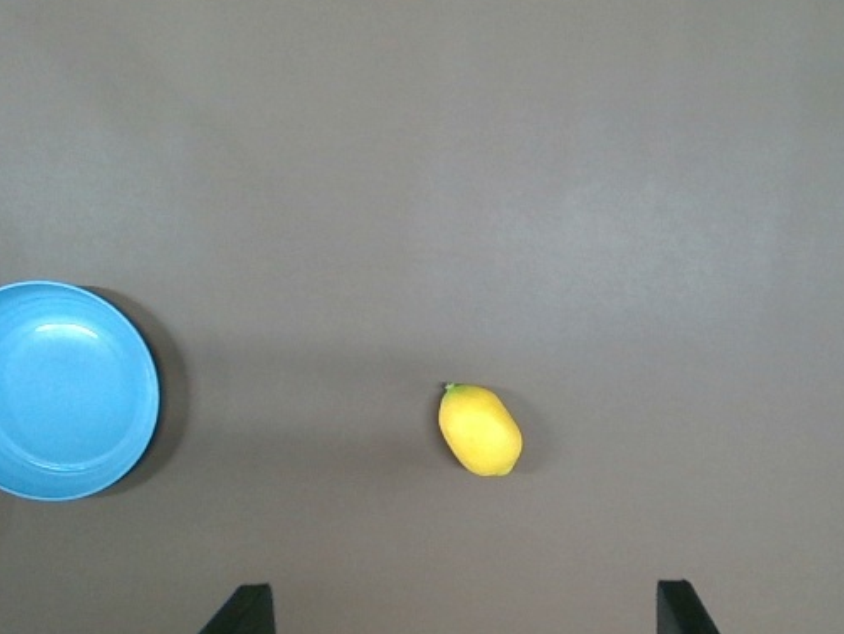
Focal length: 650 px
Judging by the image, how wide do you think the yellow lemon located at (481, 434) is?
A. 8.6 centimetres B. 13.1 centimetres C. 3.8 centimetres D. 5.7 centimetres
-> D
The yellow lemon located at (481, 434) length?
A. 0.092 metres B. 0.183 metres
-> A
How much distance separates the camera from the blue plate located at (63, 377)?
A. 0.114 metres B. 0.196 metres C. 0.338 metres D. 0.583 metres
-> D
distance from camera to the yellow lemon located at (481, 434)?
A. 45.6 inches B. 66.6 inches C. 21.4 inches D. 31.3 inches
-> C
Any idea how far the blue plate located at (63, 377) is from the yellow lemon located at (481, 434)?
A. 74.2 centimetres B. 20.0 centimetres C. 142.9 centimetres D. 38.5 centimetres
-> D
